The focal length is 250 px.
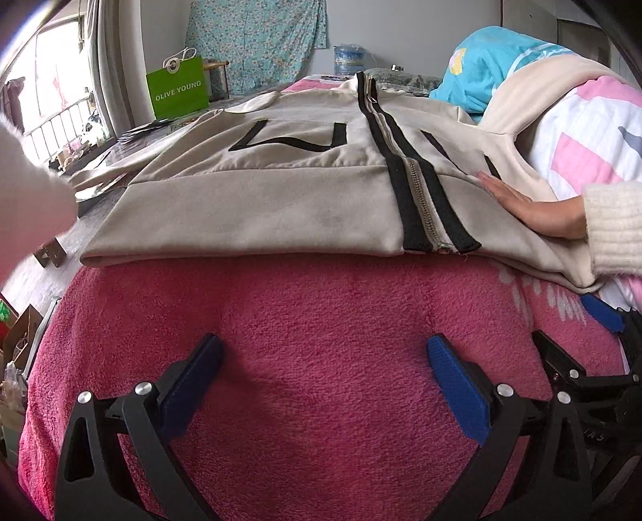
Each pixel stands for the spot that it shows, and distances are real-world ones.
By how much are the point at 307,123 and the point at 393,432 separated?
1.111 feet

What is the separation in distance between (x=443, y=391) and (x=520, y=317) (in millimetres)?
79

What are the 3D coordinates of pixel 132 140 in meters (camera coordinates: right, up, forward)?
(-0.611, 0.411, 0.534)

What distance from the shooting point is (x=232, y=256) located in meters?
0.137

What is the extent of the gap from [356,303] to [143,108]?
248.6 centimetres

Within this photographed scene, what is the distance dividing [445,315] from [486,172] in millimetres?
249

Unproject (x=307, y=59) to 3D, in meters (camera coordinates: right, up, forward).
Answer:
(-0.133, 1.772, 1.528)

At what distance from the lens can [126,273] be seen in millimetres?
121

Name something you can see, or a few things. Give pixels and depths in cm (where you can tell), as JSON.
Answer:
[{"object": "pink-and-white quilt", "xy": [582, 132]}, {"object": "turquoise pillow", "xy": [490, 68]}, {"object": "pink fleece blanket", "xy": [321, 321], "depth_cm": 11.4}, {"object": "zipper", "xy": [421, 209], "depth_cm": 15.3}]

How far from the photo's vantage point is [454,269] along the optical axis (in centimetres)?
13.1

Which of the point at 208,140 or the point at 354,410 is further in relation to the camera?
the point at 208,140

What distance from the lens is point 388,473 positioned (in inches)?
2.69

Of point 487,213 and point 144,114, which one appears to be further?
point 144,114

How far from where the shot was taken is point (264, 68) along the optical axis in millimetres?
1606

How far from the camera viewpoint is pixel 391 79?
0.653 meters

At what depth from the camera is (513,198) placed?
174 millimetres

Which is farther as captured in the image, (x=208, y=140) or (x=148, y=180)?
(x=208, y=140)

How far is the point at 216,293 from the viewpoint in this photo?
12.3 centimetres
